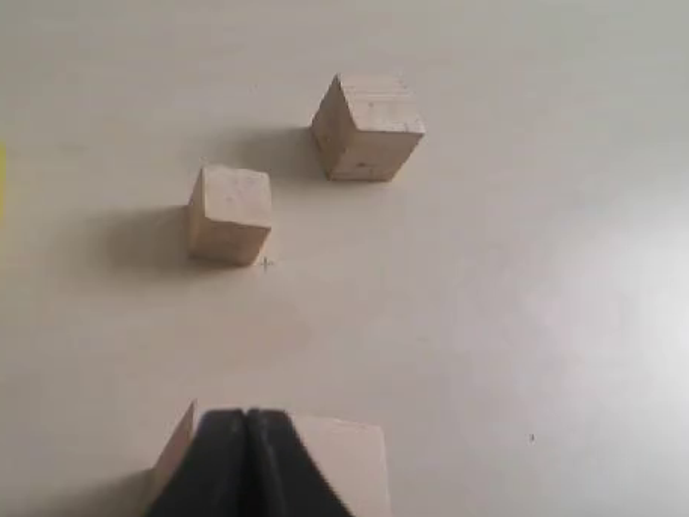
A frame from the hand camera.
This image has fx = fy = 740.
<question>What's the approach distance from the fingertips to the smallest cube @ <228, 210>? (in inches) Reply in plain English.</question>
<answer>Along the gripper's pointing direction, the smallest cube @ <228, 210> lies ahead of the fingertips by 10.6 in.</answer>
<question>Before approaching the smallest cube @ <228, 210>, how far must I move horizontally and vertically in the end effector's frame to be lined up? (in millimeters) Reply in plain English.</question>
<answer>The alignment correction needed for the smallest cube @ <228, 210> in the tool frame is 10 mm to the left and 35 mm down.</answer>
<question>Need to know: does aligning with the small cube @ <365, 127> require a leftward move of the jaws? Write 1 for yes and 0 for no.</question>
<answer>0</answer>
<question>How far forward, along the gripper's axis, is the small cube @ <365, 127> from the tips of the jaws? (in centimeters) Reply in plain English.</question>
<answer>Projected onto the approach axis, the distance from the fingertips to the small cube @ <365, 127> comes to 35.3 cm.</answer>
